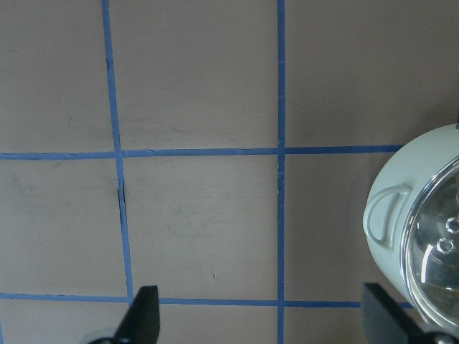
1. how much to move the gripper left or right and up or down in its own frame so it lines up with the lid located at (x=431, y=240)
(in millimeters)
Right: 244 millimeters, then down: 57 millimeters
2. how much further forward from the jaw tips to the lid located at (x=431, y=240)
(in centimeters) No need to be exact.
Around 26 centimeters
